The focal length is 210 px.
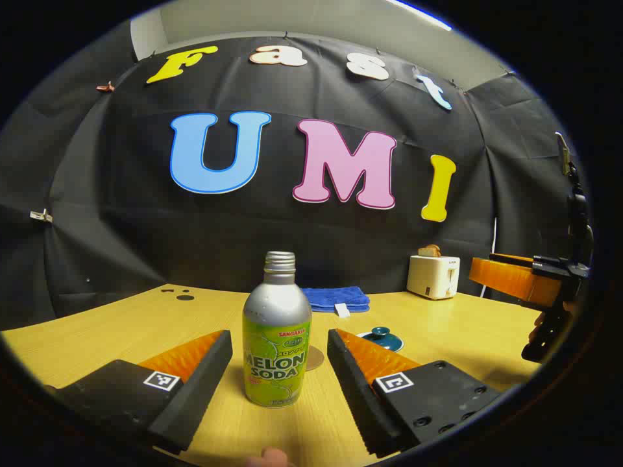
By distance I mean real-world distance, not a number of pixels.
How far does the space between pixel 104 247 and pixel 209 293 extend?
46.0cm

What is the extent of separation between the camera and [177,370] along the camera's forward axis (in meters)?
0.072

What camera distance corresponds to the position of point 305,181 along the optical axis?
608mm

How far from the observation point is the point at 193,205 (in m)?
0.550

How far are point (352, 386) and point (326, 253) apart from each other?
1.854ft

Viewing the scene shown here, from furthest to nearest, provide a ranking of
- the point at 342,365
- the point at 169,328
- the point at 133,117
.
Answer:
the point at 133,117 → the point at 169,328 → the point at 342,365

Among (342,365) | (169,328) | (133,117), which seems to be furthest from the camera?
(133,117)

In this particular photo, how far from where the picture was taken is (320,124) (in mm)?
613

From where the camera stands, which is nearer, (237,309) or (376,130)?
(237,309)

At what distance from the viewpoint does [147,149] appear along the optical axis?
49.3cm

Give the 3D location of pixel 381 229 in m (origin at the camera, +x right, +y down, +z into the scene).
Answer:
(0.239, -0.017, 0.680)

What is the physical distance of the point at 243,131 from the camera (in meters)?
0.560

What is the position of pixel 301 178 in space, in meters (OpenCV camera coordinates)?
(-0.027, -0.189, 0.611)

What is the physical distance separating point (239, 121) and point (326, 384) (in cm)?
77.9

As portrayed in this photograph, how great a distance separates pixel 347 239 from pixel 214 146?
54.0 cm

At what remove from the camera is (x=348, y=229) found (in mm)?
656

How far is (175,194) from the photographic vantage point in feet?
1.746

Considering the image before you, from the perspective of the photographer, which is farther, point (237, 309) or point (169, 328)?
point (237, 309)

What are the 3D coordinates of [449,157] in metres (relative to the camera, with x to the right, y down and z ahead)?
(0.639, -0.386, 0.727)

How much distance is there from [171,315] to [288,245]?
40.0 cm

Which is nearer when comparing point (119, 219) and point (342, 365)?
point (342, 365)

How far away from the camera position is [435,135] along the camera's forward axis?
711 mm

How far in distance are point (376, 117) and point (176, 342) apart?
3.183 ft
